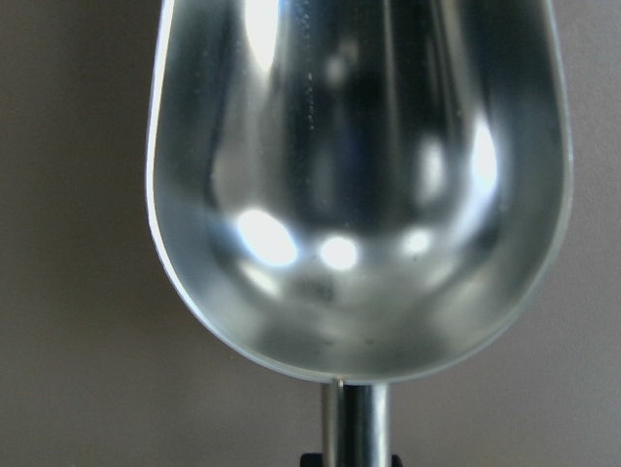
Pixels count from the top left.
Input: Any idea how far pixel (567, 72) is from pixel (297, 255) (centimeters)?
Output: 10.5 cm
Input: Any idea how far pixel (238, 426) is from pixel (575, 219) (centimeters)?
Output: 15.1 cm
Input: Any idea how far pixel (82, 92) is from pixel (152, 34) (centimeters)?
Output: 2.8 cm
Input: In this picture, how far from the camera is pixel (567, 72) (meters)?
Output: 0.145 m
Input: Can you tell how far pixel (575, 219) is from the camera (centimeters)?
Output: 16.2 cm
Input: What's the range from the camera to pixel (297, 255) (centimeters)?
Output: 12.9 cm
